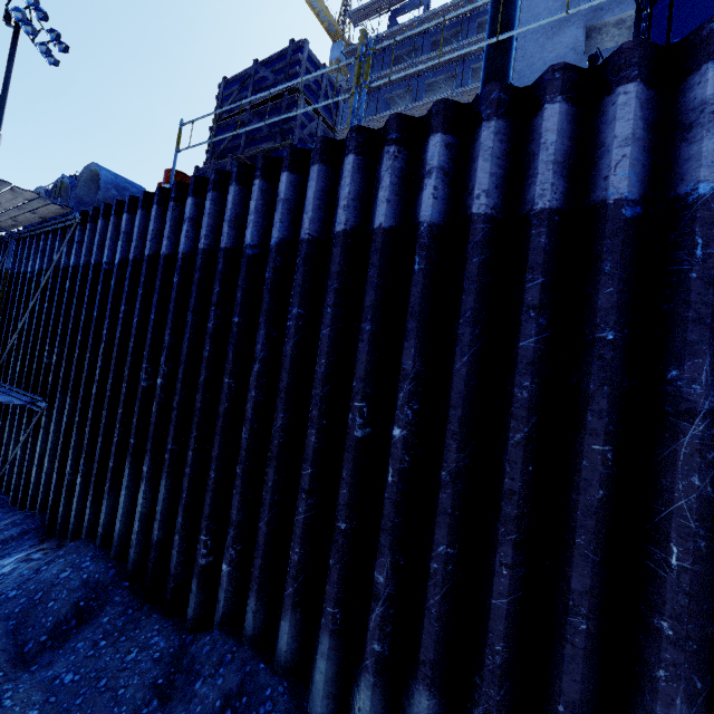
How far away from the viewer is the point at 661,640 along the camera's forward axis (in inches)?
88.1

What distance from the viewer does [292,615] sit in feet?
12.1

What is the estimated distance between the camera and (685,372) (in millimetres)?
2320

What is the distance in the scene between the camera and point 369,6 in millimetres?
34062

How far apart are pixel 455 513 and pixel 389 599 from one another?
1.04m

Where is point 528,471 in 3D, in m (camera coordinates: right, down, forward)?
(1.33, 0.89, 2.76)

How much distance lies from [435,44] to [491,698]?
43618 mm

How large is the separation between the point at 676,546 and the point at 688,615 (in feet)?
1.31

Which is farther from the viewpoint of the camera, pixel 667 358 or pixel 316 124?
pixel 316 124

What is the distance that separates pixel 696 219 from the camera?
93.8 inches

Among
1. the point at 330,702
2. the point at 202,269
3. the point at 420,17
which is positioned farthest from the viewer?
the point at 420,17

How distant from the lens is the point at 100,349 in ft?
21.3

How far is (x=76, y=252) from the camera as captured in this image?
764 cm

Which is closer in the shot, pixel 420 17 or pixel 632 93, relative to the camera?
pixel 632 93

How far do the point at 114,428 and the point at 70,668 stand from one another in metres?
3.25

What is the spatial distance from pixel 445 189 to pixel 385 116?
34419 millimetres

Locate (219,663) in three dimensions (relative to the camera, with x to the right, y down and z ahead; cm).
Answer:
(-145, 322, 375)

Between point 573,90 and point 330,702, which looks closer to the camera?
point 573,90

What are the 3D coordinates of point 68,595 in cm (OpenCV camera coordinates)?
(-397, 328, 491)

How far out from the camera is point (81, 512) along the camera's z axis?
633 cm

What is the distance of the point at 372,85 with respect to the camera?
444 centimetres

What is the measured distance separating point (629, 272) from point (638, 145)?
3.14 ft

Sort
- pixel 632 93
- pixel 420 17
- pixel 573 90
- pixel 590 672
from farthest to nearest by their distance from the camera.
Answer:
1. pixel 420 17
2. pixel 573 90
3. pixel 632 93
4. pixel 590 672
